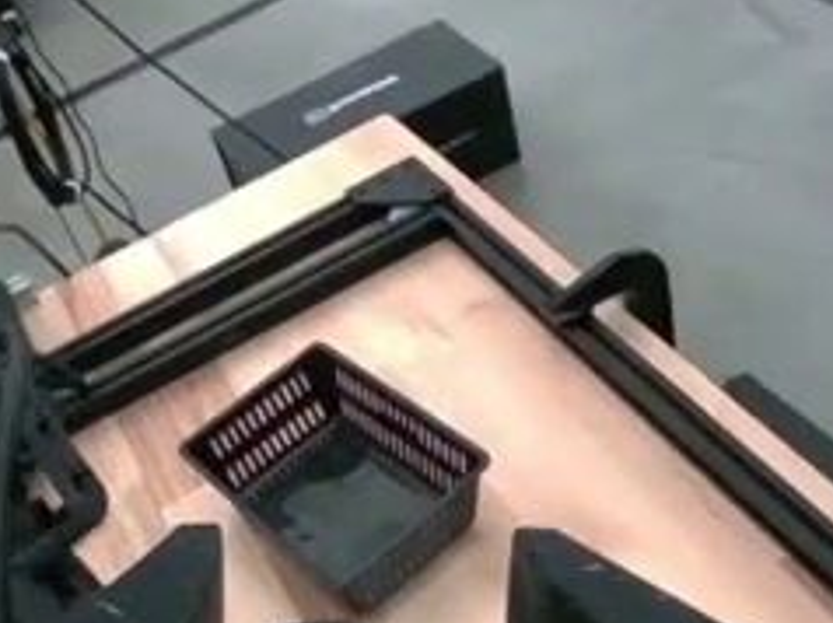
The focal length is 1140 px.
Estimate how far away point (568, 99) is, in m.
2.399
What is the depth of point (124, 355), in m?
0.823
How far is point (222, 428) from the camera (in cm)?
68.4
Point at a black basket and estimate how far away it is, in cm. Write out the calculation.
Position in the image: (341, 467)
Edges: (271, 540), (407, 404)
Apparent size = sqrt((407 - 271)**2 + (540 - 404)**2) = 192 px
Real size ~ 11.5 cm
Depth = focal length * real size / apparent size = 1140 * 11.5 / 192 = 68.3 cm
